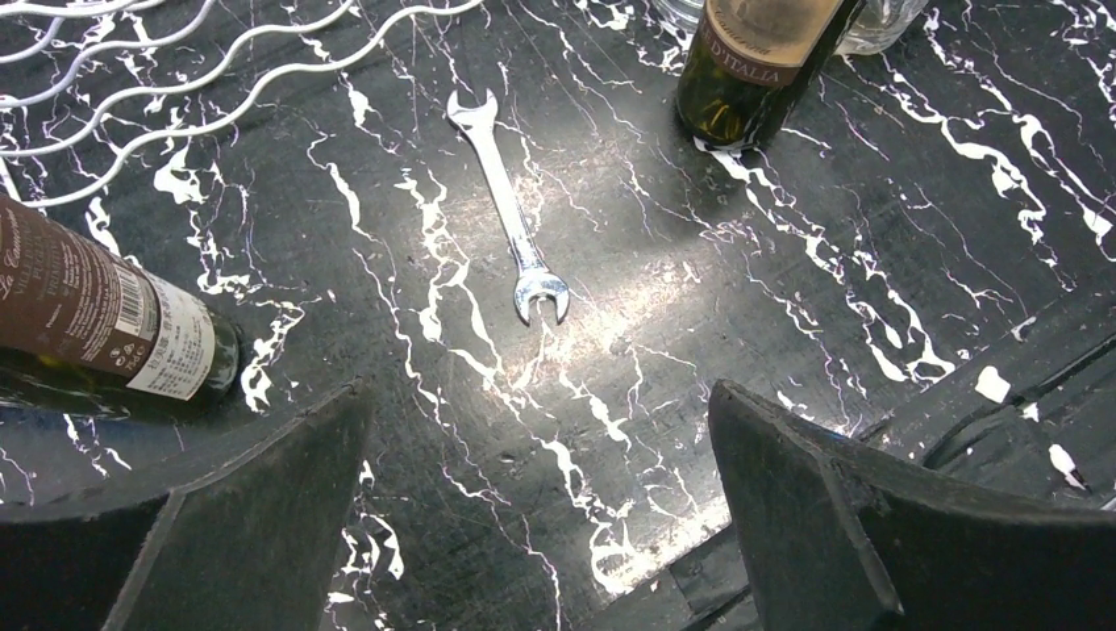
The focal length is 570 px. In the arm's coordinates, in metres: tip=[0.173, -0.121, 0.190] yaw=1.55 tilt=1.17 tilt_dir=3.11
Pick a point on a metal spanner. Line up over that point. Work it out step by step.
Metal spanner: at (536, 285)
Where the gripper would land: (537, 444)
Offset right in the image ~ -0.002 m
Offset up in the image ~ 0.094 m
Image right, in the arm's axes = (cos(yaw), sin(yaw)) = (cos(1.55), sin(1.55)) = (0.021, 1.000)
Image up, in the arm's axes = (-sin(yaw), cos(yaw)) = (-1.000, 0.021)
Move = offset right * image right + offset up * image up = -0.002 * (0.021, 1.000) + 0.094 * (-1.000, 0.021) = (-0.094, 0.000) m
New position = tip + move = (0.173, -0.121) + (-0.094, 0.000) = (0.079, -0.121) m
Length of the move = sqrt((-0.094)**2 + 0.000**2) = 0.094 m
Lined up before the move (within 0.02 m)? 0.094 >= 0.02, so no
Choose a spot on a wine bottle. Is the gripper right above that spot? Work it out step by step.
Wine bottle: at (765, 40)
Where the gripper would land: (537, 444)
Offset right in the image ~ 0.110 m
Offset up in the image ~ 0.186 m
Image right, in the arm's axes = (cos(yaw), sin(yaw)) = (cos(1.55), sin(1.55)) = (0.021, 1.000)
Image up, in the arm's axes = (-sin(yaw), cos(yaw)) = (-1.000, 0.021)
Move = offset right * image right + offset up * image up = 0.110 * (0.021, 1.000) + 0.186 * (-1.000, 0.021) = (-0.184, 0.114) m
New position = tip + move = (0.173, -0.121) + (-0.184, 0.114) = (-0.011, -0.007) m
Length of the move = sqrt((-0.184)**2 + 0.114**2) = 0.216 m
Lined up (within 0.02 m)? 0.216 >= 0.02, so no
